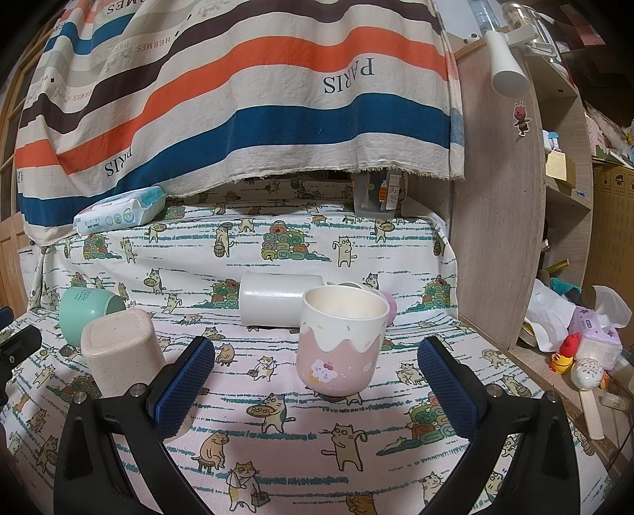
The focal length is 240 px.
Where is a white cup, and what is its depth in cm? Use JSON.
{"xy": [342, 321], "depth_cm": 18.8}
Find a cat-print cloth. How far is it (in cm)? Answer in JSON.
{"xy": [377, 451], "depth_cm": 15.2}
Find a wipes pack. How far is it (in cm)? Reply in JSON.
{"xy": [133, 208], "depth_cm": 33.2}
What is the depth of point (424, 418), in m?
0.18
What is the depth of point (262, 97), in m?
0.29
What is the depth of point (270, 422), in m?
0.18
